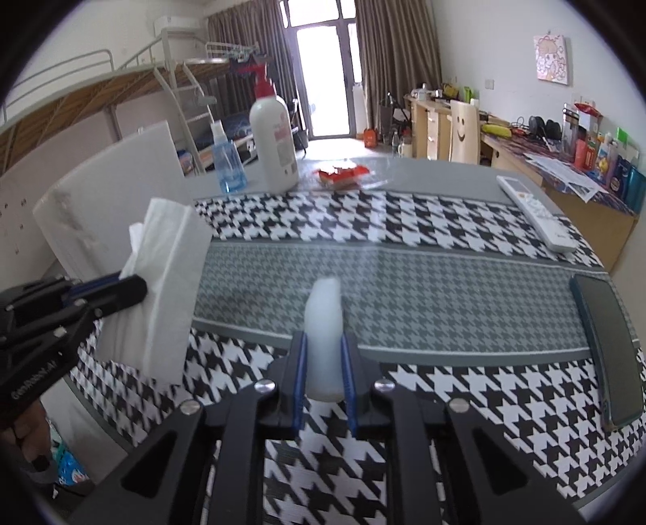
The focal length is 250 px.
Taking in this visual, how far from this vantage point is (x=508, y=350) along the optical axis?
13.6 cm

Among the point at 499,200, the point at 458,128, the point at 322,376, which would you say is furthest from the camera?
the point at 458,128

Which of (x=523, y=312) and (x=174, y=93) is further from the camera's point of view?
(x=174, y=93)

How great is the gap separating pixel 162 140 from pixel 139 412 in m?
0.290

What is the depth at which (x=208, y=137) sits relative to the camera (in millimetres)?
2601

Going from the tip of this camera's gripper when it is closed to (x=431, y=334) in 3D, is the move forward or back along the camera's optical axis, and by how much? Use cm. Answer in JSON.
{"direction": "forward", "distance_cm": 3.0}

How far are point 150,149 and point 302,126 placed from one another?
11.947 feet

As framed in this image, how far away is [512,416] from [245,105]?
4.309 meters

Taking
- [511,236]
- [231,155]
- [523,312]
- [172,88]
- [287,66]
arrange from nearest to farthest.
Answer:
[523,312] < [511,236] < [231,155] < [172,88] < [287,66]

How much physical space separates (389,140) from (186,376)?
338.3cm

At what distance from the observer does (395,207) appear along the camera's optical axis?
11.27 inches

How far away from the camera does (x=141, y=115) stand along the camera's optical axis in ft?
5.944

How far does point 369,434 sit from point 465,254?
20.4 centimetres

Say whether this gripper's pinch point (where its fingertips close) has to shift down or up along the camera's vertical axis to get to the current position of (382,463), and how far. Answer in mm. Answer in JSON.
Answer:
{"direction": "down", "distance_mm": 66}

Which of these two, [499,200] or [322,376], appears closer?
[322,376]

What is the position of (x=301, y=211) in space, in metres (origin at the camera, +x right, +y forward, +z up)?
(-0.028, 0.306, 0.081)

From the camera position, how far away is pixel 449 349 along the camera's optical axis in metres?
0.148

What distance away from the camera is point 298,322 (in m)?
0.182

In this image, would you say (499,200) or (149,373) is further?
(499,200)

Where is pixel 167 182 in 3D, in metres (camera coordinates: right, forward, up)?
(-0.193, 0.247, 0.115)

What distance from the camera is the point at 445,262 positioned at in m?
0.209

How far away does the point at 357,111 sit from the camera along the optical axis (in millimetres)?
3148

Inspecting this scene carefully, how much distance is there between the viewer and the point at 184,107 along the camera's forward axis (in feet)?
5.200

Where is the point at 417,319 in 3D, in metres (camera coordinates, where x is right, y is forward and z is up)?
(0.069, 0.170, -0.032)

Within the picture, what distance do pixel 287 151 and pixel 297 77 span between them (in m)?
3.751

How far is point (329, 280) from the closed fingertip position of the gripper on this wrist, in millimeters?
60

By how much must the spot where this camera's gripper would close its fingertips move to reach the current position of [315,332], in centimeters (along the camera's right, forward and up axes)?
(-0.5, 0.3, 0.6)
